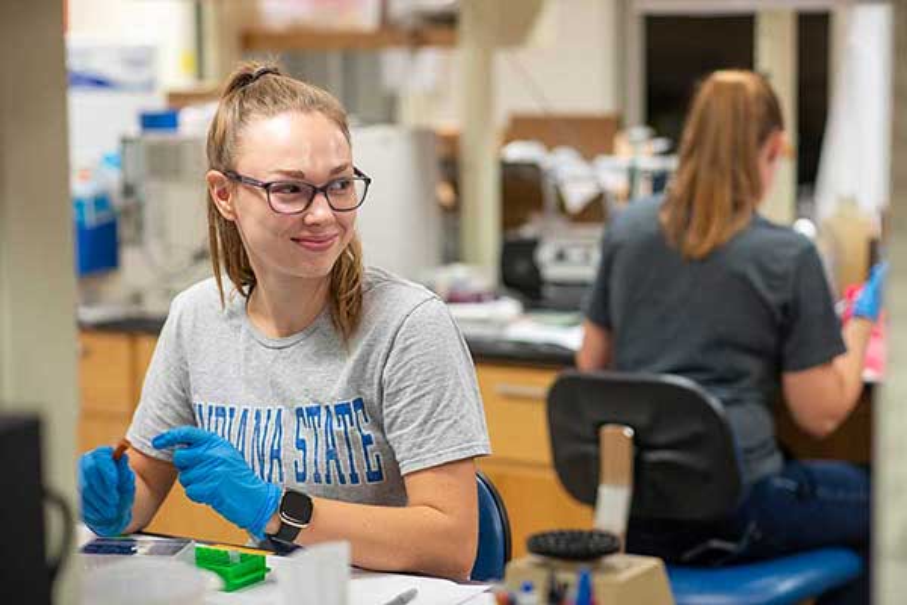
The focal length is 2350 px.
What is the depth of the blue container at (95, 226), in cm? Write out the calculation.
Edge pixels: (91, 176), (96, 275)
True size ≈ 26.3 cm
Size in the image = √((96 - 91)² + (275 - 176)²) = 99 px
Distance from the camera = focal length · true size / size in the image = 2350 · 26.3 / 99 = 624.3 cm
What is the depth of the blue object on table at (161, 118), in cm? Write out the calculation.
Edge pixels: (138, 119), (179, 119)
True size ≈ 10.6 cm
Size in the image = 179 - 138 = 41 px
Distance from the camera = focal length · true size / size in the image = 2350 · 10.6 / 41 = 607.6 cm
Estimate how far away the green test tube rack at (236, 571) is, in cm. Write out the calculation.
Edge pixels: (194, 562), (269, 570)
True size ≈ 8.5 cm
Size in the image = √((269 - 194)² + (570 - 562)²) = 75 px
Distance from the camera = focal length · true size / size in the image = 2350 · 8.5 / 75 = 266.3 cm
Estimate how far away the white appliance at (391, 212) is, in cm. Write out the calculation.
Edge pixels: (393, 125), (404, 277)
True size ≈ 37.9 cm
Size in the image = √((404 - 393)² + (277 - 125)²) = 152 px
Distance from the camera = focal length · true size / size in the image = 2350 · 37.9 / 152 = 586.0 cm
